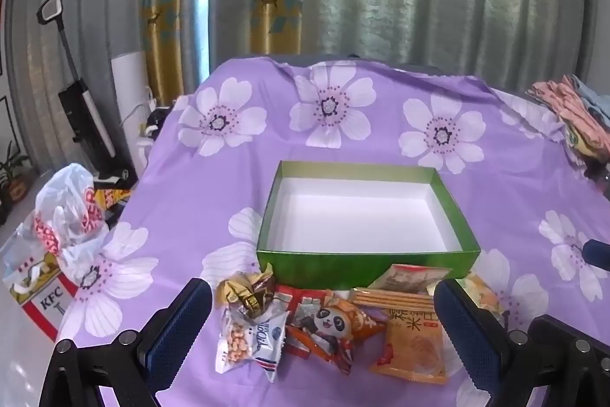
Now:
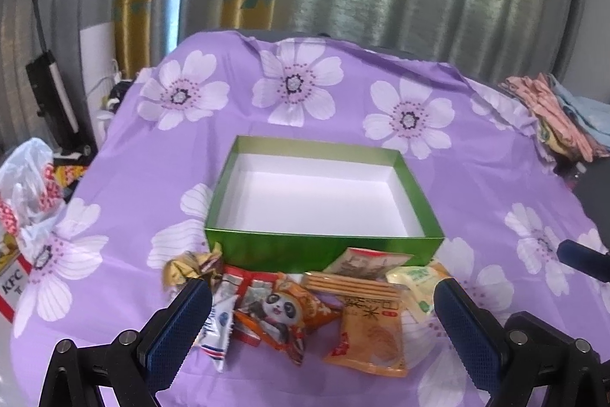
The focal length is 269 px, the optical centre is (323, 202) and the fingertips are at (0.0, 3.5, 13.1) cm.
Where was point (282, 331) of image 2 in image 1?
[331, 344]
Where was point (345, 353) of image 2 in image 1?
[389, 362]
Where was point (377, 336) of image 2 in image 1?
[419, 346]
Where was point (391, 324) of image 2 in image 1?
[432, 334]
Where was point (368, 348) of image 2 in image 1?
[411, 357]
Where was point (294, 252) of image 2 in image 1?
[341, 270]
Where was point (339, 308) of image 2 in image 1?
[384, 321]
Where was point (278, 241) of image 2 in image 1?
[326, 260]
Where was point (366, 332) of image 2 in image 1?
[409, 342]
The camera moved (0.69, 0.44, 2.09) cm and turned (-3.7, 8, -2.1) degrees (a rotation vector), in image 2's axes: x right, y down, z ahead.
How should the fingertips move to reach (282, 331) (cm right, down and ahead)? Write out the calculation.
Same point in image 1: (331, 344)
Lens distortion: too large to triangulate
Estimated depth ≈ 20.8 cm
Right of the camera ≈ -3.5 cm
Down from the camera ≈ 11.0 cm
From the fingertips = (right, down, depth) - fingertips = (-3.5, 11.0, 20.8) - (0.0, 3.5, 13.1) = (-3.5, 7.5, 7.7) cm
Between the fingers? no
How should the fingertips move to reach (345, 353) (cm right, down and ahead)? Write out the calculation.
Same point in image 1: (389, 362)
Lens distortion: too large to triangulate
Estimated depth ≈ 21.7 cm
Right of the camera ≈ 2.0 cm
Down from the camera ≈ 13.8 cm
From the fingertips = (right, down, depth) - fingertips = (2.0, 13.8, 21.7) - (0.0, 3.5, 13.1) = (2.0, 10.3, 8.6) cm
Between the fingers? no
